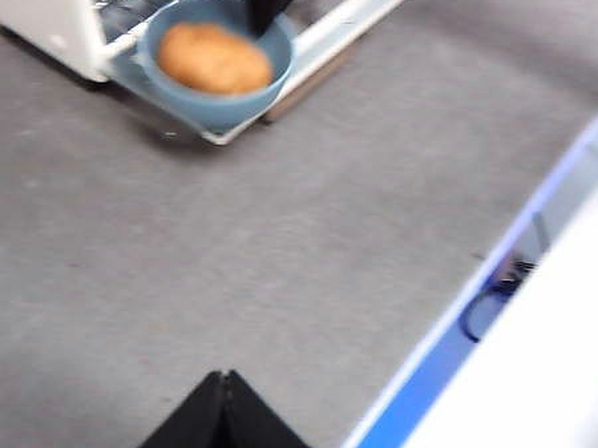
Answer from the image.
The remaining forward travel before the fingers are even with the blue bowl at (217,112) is 41.5 centimeters.
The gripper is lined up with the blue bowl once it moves 0.6 centimeters left and 1.8 centimeters up.
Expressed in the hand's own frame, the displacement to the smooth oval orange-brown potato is 1.4 centimeters left, 5.9 centimeters up and 44.2 centimeters forward.
